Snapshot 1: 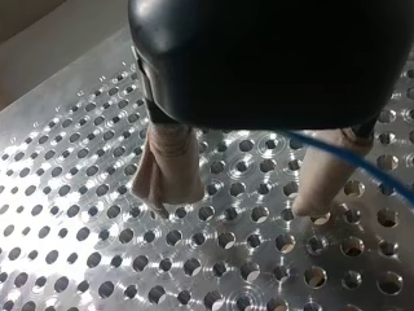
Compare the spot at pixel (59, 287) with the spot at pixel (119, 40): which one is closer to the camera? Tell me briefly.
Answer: The spot at pixel (59, 287) is the nearer one.
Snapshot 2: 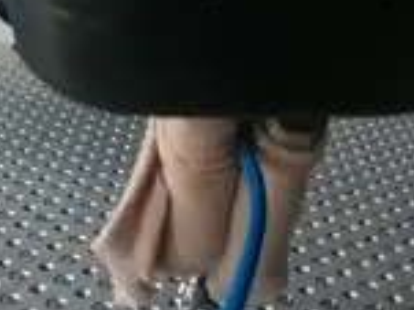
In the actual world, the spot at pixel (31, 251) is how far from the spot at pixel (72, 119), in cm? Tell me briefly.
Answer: Estimated: 18.8 centimeters.
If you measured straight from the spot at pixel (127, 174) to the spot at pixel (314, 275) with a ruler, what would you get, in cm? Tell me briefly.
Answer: Looks like 14.4 centimeters.
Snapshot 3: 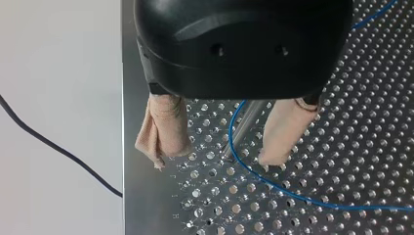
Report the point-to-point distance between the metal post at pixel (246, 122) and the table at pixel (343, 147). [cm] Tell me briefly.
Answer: Looks like 17.3 centimeters.
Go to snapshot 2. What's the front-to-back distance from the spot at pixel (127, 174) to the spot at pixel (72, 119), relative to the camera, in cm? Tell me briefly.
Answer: Roughly 7.7 centimeters farther from the camera.
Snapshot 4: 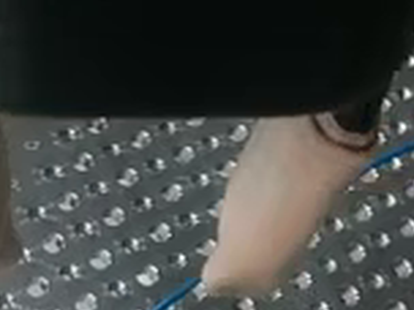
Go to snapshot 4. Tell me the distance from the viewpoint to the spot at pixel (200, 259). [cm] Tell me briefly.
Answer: Roughly 33.9 centimeters.
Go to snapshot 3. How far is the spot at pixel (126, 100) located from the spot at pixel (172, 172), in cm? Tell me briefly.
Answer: It comes to 10.2 centimeters.
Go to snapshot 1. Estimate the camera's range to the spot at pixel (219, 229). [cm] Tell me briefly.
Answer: The spot at pixel (219, 229) sits about 18.8 centimeters away.
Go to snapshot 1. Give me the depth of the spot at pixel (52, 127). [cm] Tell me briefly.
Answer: About 29.2 centimeters from the camera.
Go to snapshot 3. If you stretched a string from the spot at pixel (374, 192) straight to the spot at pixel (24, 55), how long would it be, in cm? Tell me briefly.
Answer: Just about 44.0 centimeters.
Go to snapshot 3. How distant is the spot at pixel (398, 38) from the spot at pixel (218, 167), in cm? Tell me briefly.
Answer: 35.6 centimeters or so.
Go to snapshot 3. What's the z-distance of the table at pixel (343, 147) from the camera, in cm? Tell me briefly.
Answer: Approximately 35.9 centimeters.
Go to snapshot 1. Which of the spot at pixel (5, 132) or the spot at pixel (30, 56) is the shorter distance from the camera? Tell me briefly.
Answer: Pretty sure it's the spot at pixel (5, 132).
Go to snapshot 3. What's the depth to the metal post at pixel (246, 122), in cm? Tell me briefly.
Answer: That's 24.8 centimeters.
